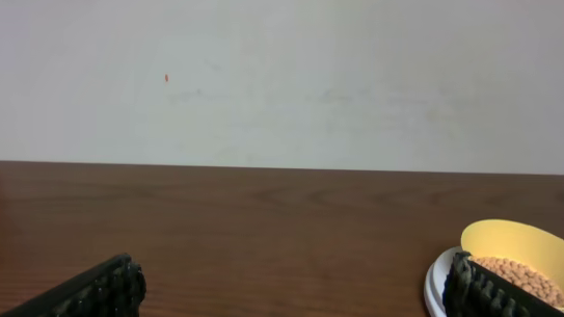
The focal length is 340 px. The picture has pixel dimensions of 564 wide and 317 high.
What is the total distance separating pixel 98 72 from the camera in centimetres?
58.9

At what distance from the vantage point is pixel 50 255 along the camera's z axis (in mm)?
426

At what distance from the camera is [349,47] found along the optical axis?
0.564 m

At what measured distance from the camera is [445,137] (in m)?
0.623

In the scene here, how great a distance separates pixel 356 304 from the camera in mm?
361

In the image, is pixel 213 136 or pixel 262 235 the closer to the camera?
pixel 262 235

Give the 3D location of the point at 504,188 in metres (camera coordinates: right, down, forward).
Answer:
(0.408, 0.055, 0.595)

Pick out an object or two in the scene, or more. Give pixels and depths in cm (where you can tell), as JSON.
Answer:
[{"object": "white scale", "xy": [436, 296]}, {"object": "white wall", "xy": [296, 65], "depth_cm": 57.8}, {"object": "pale yellow bowl", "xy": [560, 265], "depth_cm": 32.5}]

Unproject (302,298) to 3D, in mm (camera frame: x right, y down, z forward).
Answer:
(23, 154, 368)

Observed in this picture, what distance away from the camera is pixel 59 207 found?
523mm

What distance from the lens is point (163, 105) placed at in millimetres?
610

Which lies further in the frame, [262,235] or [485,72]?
[485,72]

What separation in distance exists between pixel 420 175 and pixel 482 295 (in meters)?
0.601

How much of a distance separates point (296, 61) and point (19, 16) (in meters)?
0.450

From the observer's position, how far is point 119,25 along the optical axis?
559mm

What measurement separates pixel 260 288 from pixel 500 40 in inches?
21.87

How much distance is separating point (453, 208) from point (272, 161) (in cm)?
32.7

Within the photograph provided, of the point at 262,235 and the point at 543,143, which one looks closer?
the point at 262,235
